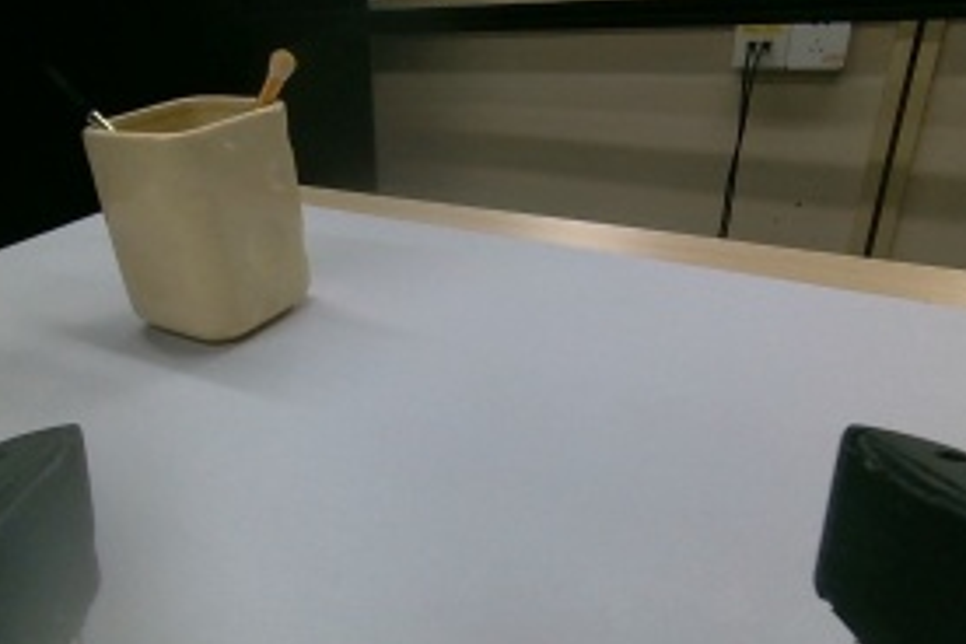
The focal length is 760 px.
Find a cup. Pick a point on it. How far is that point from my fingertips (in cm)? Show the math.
Where the fingertips would meet: pixel (447, 445), depth: about 11.2 cm
Cup: pixel (197, 211), depth: about 35.9 cm
Ahead = object depth - fingertip depth = 35.9 - 11.2 = 24.7 cm
Right of the fingertips: about -9.8 cm
Down from the fingertips: about -9.6 cm
Distance = sqrt(ahead^2 + right^2 + down^2) = sqrt(24.7^2 + (-9.8)^2 + (-9.6)^2) = 28.3 cm
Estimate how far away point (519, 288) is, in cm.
42.5
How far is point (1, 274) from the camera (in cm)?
54.1
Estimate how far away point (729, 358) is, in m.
0.34
